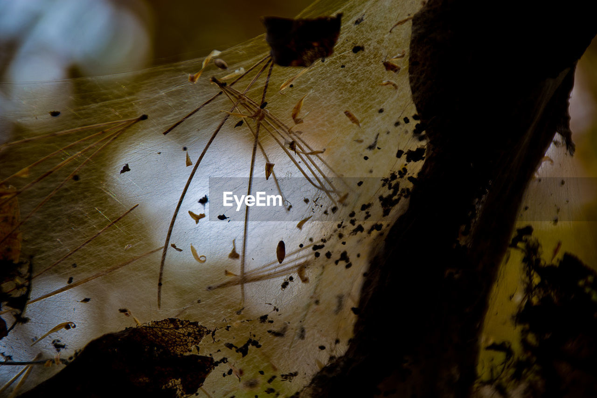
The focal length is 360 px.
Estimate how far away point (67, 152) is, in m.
0.111
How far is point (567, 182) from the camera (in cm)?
12.7
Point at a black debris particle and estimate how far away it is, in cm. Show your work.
Location: (301, 38)
Endpoints: (267, 42), (339, 33)
Apparent span = √((339 − 267)² + (42 − 33)²) = 73 px
Real span ≈ 1.9 cm
Depth = focal length × real span / apparent span = 360 × 1.9 / 73 = 9.4 cm
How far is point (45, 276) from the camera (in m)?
0.111
